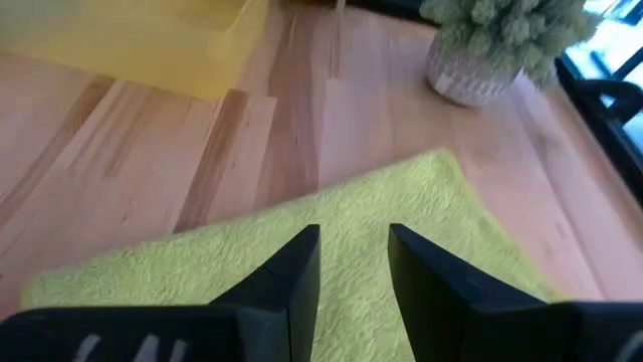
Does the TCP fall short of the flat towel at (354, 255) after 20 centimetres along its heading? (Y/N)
N
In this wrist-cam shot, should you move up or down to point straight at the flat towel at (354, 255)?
Down
